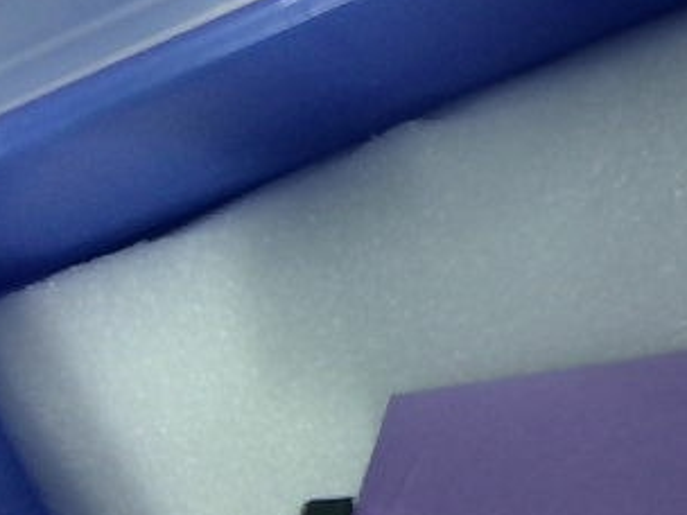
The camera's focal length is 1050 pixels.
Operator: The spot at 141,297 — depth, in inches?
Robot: 7.5 in
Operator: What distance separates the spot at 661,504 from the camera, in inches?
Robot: 5.2 in
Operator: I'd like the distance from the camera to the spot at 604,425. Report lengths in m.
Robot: 0.157 m
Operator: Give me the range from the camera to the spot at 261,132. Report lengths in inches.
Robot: 6.8 in
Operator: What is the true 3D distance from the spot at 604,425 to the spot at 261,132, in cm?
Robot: 7.1 cm
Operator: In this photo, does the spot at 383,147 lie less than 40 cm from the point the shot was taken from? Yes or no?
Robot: yes
